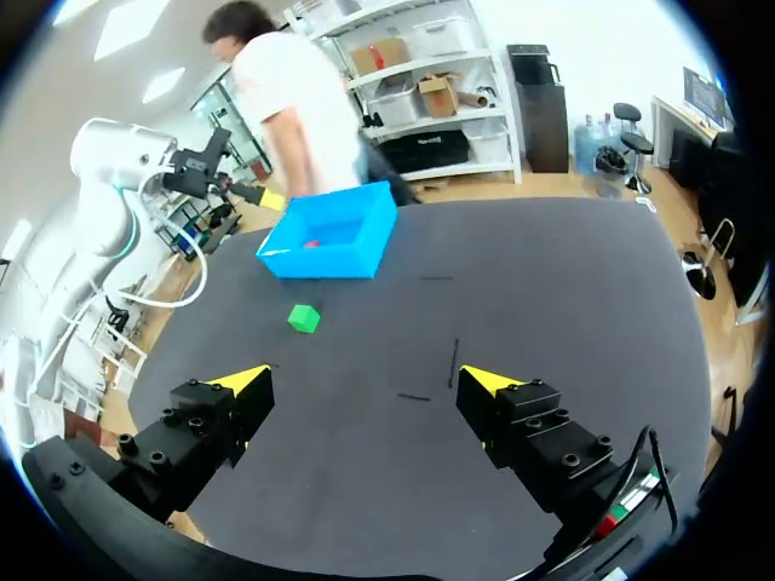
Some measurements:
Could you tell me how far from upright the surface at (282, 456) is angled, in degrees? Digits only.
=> 90
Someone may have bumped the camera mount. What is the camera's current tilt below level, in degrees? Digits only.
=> 47
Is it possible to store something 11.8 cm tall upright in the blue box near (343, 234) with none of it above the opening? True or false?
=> False
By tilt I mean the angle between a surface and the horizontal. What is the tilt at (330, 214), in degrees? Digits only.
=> 85
